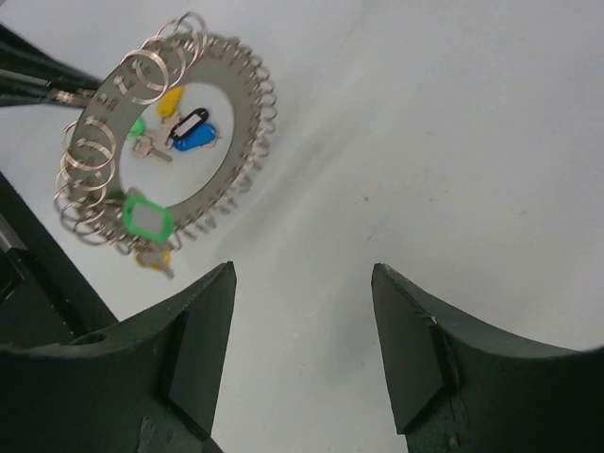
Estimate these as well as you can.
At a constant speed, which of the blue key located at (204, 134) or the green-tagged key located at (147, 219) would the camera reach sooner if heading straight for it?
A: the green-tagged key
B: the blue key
A

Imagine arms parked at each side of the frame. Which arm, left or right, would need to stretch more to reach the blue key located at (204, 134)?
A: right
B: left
A

